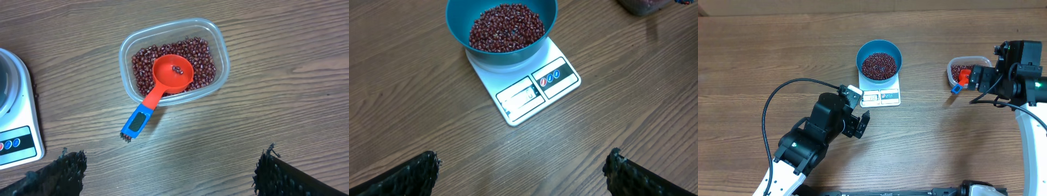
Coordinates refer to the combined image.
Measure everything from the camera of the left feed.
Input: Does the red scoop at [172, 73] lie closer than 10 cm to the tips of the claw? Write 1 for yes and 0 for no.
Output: 0
